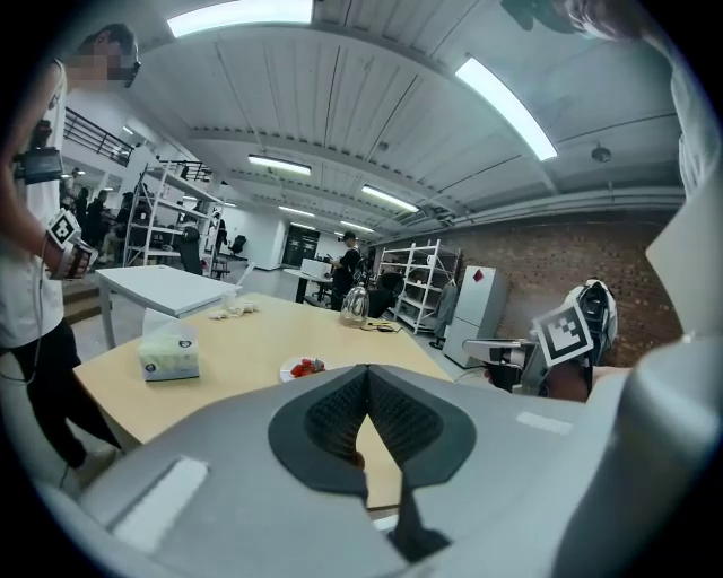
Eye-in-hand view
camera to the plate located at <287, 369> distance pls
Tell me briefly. Looks like 1.3 ft.
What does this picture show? A fisheye view over a gripper shows a light wooden table with a tissue box and a plate of red items on it, in a large indoor workspace with people, shelves and a brick wall.
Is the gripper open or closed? The dark fingers look closed or nearly closed, with their tips meeting.
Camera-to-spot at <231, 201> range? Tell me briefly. 14.5 ft or so.
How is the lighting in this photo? Bright, from overhead ceiling lights
